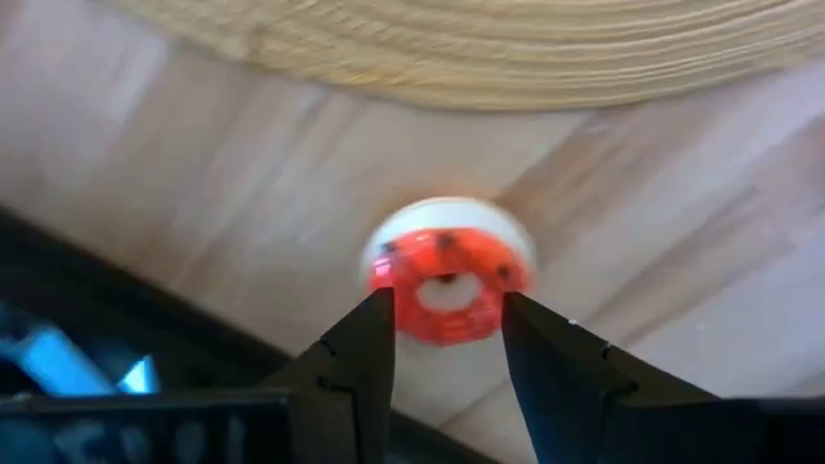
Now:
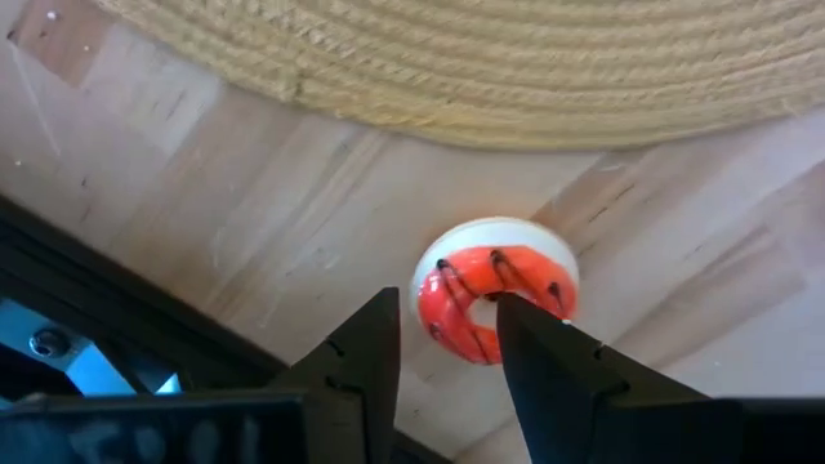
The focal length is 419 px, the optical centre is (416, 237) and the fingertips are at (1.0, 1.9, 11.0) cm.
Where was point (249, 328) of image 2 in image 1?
[222, 307]
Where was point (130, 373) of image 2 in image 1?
[96, 359]
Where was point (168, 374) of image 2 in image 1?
[137, 359]
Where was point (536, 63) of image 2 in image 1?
[516, 13]
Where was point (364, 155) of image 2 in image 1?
[328, 119]
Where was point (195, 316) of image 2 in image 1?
[164, 298]
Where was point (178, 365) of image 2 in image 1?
[149, 349]
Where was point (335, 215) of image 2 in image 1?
[303, 186]
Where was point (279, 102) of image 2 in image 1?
[232, 61]
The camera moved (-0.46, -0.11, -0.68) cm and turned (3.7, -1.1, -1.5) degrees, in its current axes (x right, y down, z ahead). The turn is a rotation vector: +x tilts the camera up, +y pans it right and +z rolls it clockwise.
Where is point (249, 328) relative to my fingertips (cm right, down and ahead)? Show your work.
Match in image 1: (222, 307)
Lens distortion: small
With the camera's turn undone = (222, 307) rotated by (-3.7, 1.1, 1.5) degrees = (227, 329)
Parallax in x = 227 - 249 = -22 px
Pixels from centre = 227 - 416 = -189 px
Depth = (focal length * move right - pixels from centre * move ahead) / parallax = (419 * (-0.46) - (-189) * (-0.68)) / (-22) = (-192.74 - 128.52) / (-22) = -321.26 / (-22) = 14.6 cm
Right of the camera = (x - centre x) * depth / focal length = (249 - 416) * 14.6 / 419 = -5.8 cm
Down from the camera = (y - centre y) * depth / focal length = (328 - 237) * 14.6 / 419 = 3.2 cm
From the fingertips = (right, down, depth) - fingertips = (-5.8, 3.2, 14.6) - (1.0, 1.9, 11.0) = (-6.8, 1.3, 3.6) cm
If I closed now, would that point be between the fingertips? no
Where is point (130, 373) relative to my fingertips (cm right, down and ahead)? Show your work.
Match in image 1: (96, 359)
Lens distortion: small
With the camera's turn undone = (96, 359) rotated by (-3.7, 1.1, 1.5) degrees = (99, 378)
Parallax in x = 99 - 130 = -31 px
Pixels from centre = 99 - 416 = -317 px
Depth = (focal length * move right - pixels from centre * move ahead) / parallax = (419 * (-0.46) - (-317) * (-0.68)) / (-31) = (-192.74 - 215.56) / (-31) = -408.3 / (-31) = 13.2 cm
Right of the camera = (x - centre x) * depth / focal length = (130 - 416) * 13.2 / 419 = -9.0 cm
Down from the camera = (y - centre y) * depth / focal length = (373 - 237) * 13.2 / 419 = 4.3 cm
From the fingertips = (right, down, depth) - fingertips = (-9.0, 4.3, 13.2) - (1.0, 1.9, 11.0) = (-10.0, 2.4, 2.2) cm
If I closed now, would that point be between the fingertips? no
